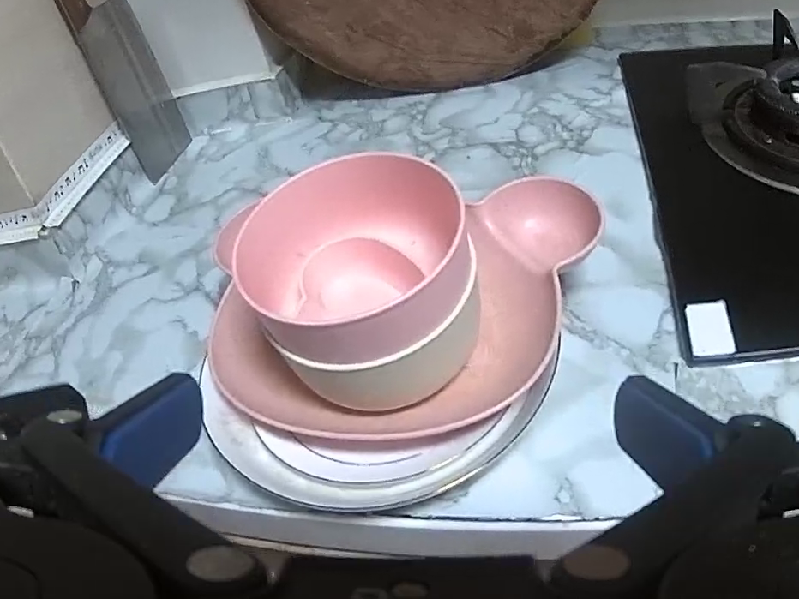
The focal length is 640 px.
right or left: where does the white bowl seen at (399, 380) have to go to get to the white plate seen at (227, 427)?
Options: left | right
left
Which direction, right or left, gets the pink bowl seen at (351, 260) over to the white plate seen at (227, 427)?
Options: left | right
left
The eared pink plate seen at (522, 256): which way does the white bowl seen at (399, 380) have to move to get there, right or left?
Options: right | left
right
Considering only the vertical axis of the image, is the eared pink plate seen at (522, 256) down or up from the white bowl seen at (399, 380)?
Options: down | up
up
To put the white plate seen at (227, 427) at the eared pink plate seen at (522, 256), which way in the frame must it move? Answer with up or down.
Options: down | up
up
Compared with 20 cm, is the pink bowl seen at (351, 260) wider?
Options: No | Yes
No
